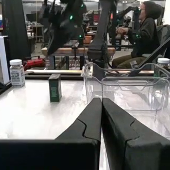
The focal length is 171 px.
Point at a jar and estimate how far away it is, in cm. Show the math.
Position in the image: (16, 72)
Edges: (15, 59), (18, 86)
Span in the image = sqrt((18 - 15)^2 + (86 - 59)^2) = 27 px
True span ≈ 11.1 cm
Depth = focal length * true span / span in the image = 171 * 11.1 / 27 = 70.3 cm
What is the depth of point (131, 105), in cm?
53.7
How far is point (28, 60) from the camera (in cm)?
351.3
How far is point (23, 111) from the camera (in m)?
0.507
